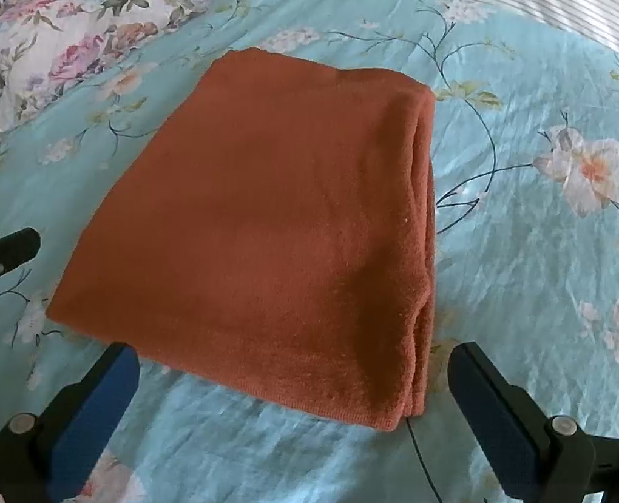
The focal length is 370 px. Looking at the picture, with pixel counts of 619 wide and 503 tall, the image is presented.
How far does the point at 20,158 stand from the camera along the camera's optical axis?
387mm

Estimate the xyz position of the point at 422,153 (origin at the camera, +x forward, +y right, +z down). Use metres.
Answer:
(0.234, 0.076, -0.065)

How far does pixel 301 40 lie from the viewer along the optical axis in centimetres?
41.4

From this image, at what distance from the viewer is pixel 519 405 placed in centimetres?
7.6

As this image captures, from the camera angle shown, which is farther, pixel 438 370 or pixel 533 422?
pixel 438 370

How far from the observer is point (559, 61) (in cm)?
33.5

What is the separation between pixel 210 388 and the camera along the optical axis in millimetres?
199

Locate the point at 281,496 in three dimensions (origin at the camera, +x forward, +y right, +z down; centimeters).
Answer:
(15.8, -1.2, 12.2)

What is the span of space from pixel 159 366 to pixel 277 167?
0.493 ft

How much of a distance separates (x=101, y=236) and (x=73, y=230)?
86mm

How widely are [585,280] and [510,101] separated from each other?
210 millimetres

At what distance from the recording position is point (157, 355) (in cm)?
19.2

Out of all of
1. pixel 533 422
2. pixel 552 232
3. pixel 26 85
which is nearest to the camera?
pixel 533 422

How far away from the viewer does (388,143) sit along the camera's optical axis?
243mm

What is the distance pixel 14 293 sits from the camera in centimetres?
24.9

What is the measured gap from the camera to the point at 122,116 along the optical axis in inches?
15.44

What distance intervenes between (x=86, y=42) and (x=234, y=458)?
2.084ft

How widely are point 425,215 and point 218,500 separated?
0.647ft

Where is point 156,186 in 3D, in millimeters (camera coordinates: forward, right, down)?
(253, -111, -47)

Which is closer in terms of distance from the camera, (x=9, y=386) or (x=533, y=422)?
(x=533, y=422)

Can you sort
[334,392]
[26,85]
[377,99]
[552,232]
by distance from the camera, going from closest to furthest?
[334,392], [552,232], [377,99], [26,85]

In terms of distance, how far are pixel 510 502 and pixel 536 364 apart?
0.251 ft

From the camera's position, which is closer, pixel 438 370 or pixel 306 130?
pixel 438 370
